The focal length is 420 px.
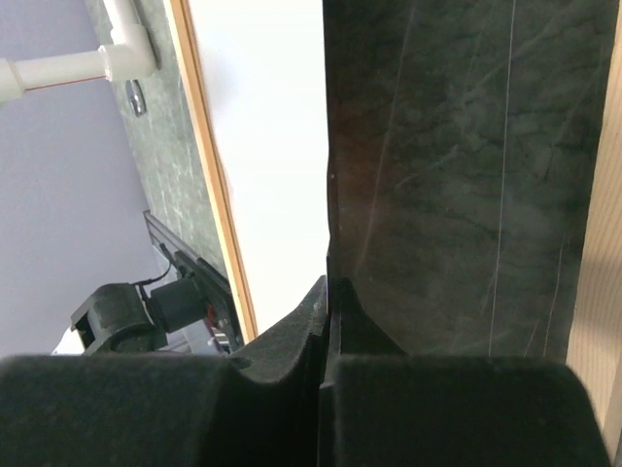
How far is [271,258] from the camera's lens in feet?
1.153

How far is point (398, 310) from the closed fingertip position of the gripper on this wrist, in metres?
0.099

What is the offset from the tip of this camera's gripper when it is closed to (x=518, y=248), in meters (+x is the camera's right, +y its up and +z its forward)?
(0.071, 0.012, 0.006)

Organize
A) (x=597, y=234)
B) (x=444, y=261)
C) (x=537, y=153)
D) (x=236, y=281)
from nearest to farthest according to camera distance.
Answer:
(x=597, y=234) → (x=537, y=153) → (x=444, y=261) → (x=236, y=281)

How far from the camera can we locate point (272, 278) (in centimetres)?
36.6

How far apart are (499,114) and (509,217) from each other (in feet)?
0.127

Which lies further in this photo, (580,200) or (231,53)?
(231,53)

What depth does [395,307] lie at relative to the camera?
9.38 inches

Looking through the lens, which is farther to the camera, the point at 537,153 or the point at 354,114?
the point at 354,114

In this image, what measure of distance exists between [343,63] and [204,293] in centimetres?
42.8

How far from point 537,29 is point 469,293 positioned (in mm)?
109

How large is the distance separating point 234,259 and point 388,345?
334 mm

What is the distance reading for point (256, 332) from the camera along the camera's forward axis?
1.444ft

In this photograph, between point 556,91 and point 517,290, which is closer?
point 556,91

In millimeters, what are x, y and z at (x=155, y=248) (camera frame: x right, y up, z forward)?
(-284, -28, 810)

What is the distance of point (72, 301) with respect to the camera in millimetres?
792

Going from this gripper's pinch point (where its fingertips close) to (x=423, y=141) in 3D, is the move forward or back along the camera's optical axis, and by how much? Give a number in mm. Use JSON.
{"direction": "forward", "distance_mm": 30}

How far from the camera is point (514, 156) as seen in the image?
5.70 inches

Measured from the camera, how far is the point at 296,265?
0.320 metres

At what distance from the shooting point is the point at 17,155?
0.691 m

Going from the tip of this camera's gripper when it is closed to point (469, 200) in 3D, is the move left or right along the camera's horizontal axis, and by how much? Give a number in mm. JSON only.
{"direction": "right", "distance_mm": 56}

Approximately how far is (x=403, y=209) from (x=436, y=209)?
2.2 cm

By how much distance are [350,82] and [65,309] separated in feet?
2.527

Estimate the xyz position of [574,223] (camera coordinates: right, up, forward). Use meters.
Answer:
(0.089, 0.003, 0.133)

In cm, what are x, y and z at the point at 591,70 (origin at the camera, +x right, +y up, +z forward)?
(8.2, 4.8, 11.5)

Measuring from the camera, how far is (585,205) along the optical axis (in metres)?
0.129

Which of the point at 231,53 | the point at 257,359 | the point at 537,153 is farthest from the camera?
the point at 231,53
